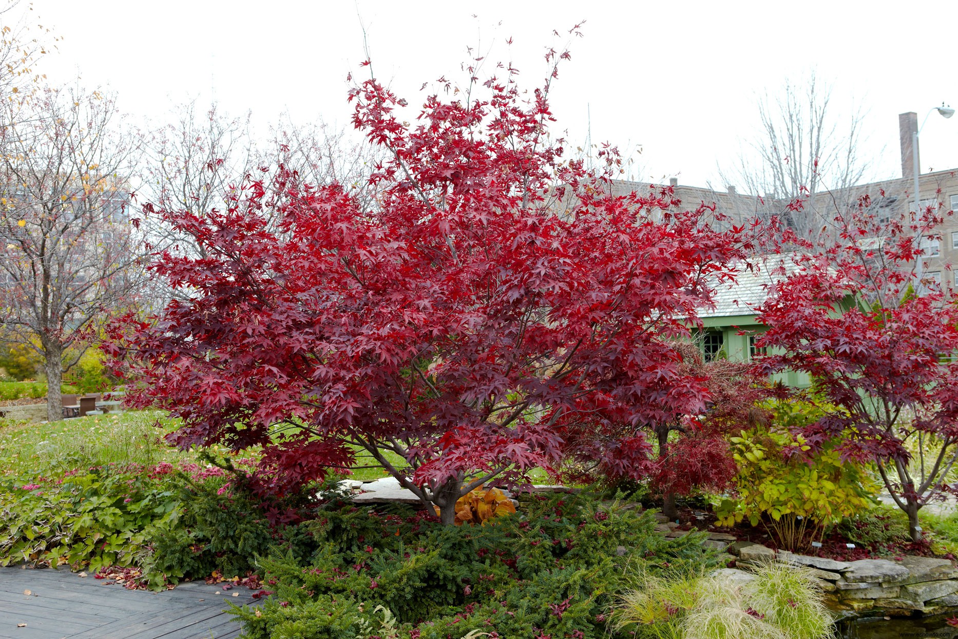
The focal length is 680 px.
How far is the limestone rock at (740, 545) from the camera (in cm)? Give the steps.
Opposite edges: (727, 550), (754, 542)
Real size ≈ 23.0 cm
Size in pixels = √((754 - 727)² + (550 - 542)²) = 28 px
Distance from the camera = focal length · real size / size in pixels = 680 · 23.0 / 28 = 558.6 cm
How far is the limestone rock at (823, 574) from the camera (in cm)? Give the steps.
Opposite edges: (804, 567), (840, 575)
Real size ≈ 27.3 cm
Size in pixels = √((840 - 804)² + (575 - 567)²) = 37 px
Distance from the camera = focal length · real size / size in pixels = 680 · 27.3 / 37 = 501.7 cm
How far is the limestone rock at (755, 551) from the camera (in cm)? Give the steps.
Opposite edges: (738, 553), (775, 553)
Real size ≈ 28.7 cm
Size in pixels = 775 - 738 = 37 px
Distance from the camera = focal length · real size / size in pixels = 680 · 28.7 / 37 = 527.5 cm
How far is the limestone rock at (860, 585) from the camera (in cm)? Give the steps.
Opposite edges: (835, 582), (878, 585)
Real size ≈ 31.8 cm
Size in pixels = √((878 - 835)² + (585 - 582)²) = 43 px
Distance from the camera = focal length · real size / size in pixels = 680 · 31.8 / 43 = 502.9 cm
